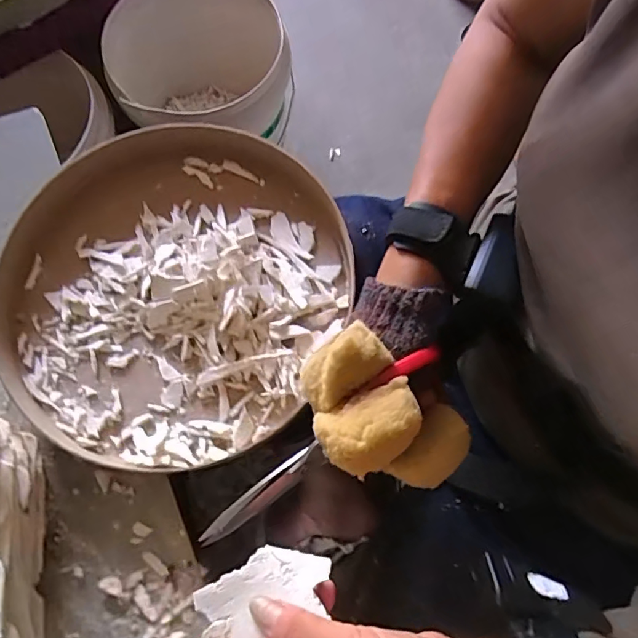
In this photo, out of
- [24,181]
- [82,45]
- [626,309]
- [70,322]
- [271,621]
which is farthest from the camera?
[82,45]

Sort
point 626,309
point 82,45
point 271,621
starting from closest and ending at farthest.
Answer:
point 626,309, point 271,621, point 82,45

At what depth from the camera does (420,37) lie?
3.484 ft

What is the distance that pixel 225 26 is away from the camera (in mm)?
941

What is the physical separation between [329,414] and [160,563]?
0.217 metres

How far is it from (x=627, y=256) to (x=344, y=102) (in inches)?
36.75

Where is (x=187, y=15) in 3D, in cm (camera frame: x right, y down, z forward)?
(-23.2, -53.6, 85.1)

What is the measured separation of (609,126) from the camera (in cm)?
20.7

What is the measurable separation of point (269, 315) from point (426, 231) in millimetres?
165

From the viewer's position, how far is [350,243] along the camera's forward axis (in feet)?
1.470

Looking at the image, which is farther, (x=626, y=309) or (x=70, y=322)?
(x=70, y=322)

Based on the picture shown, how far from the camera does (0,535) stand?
317mm

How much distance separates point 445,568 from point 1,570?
346mm

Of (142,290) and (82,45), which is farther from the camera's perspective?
(82,45)

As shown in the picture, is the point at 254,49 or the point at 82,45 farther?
the point at 254,49

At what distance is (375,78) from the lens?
105.6 centimetres

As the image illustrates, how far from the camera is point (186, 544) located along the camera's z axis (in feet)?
1.302

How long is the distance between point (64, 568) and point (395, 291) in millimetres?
337

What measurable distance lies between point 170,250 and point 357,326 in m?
0.223

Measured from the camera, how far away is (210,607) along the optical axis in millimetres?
271

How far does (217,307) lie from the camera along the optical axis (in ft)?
1.397

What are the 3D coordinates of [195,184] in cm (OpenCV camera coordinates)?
(-11.9, -13.1, 47.0)

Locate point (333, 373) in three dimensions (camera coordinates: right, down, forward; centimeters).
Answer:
(0.8, 3.0, 27.6)
